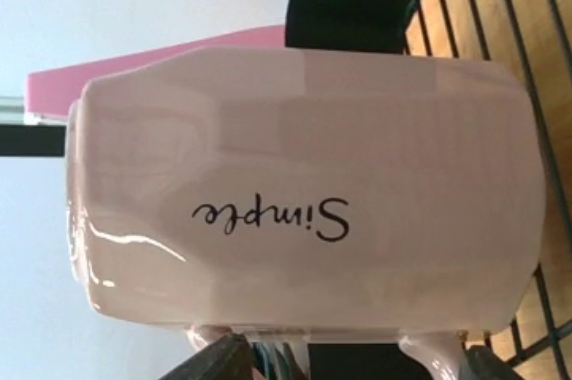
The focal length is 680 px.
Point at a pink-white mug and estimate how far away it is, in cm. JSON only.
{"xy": [309, 184], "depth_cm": 15.2}
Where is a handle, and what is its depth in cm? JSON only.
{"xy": [434, 347], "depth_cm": 18.4}
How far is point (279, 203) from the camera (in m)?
0.151
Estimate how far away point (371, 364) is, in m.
0.220
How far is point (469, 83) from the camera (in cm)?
16.3
